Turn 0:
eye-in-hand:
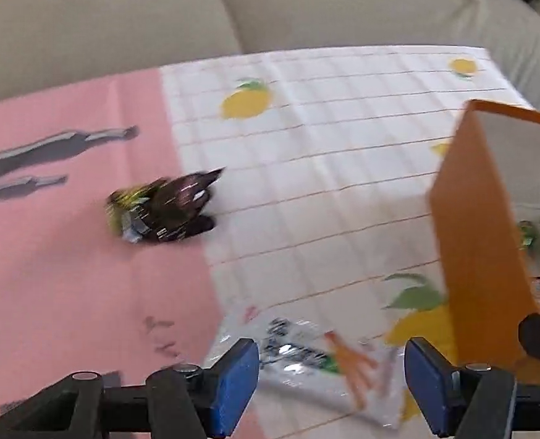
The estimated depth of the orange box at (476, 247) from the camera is 30.6 cm.
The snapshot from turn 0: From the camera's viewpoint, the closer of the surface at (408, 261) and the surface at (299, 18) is the surface at (408, 261).
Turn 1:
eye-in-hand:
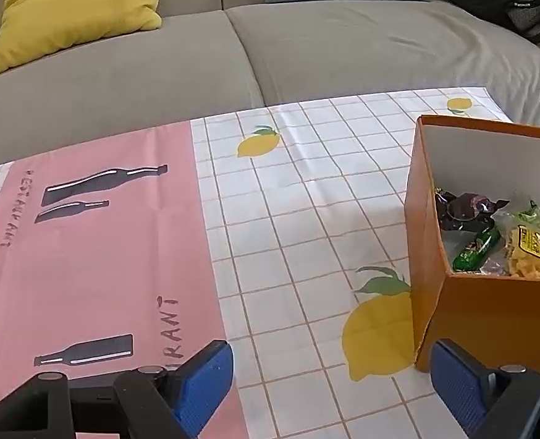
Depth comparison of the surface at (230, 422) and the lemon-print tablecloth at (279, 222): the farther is the lemon-print tablecloth at (279, 222).
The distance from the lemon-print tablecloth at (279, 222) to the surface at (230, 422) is 22.9 cm.
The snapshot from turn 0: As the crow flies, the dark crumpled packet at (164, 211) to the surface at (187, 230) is 2.4 cm.
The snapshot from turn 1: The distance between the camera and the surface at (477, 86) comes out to 79.1 cm.
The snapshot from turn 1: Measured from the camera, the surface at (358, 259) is 44.4 cm away.
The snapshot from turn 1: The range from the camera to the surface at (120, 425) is 8.9 cm.
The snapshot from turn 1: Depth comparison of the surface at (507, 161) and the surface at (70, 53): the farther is the surface at (70, 53).
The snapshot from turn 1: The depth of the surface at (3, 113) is 77.7 cm.
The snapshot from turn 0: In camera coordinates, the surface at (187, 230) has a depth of 37.1 cm.
